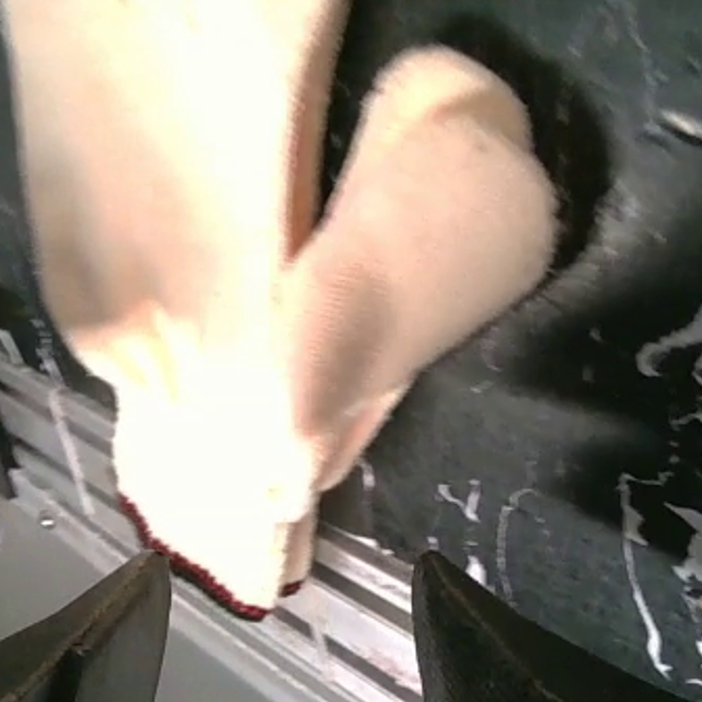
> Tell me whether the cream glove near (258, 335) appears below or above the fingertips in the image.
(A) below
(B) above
(B)
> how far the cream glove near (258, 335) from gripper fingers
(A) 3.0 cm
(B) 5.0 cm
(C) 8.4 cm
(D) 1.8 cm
(B)
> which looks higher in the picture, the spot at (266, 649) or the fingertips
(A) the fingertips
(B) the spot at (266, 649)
(A)
